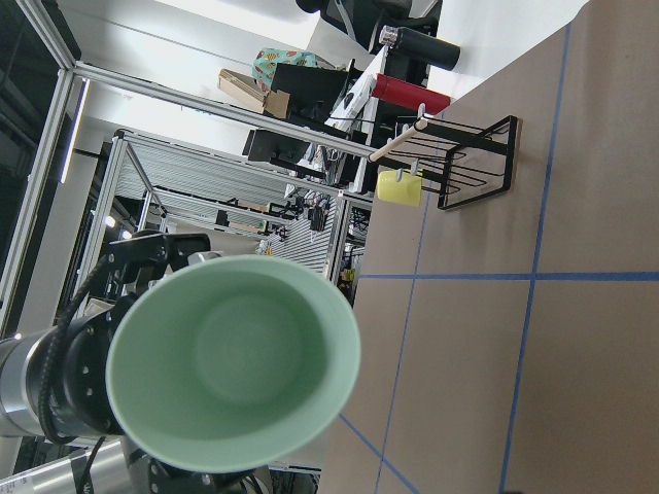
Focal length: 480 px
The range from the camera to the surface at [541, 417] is 61 centimetres.
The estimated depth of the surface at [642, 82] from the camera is 57 centimetres.
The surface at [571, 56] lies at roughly 71 centimetres from the camera.
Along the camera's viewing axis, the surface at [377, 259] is 134 centimetres out.
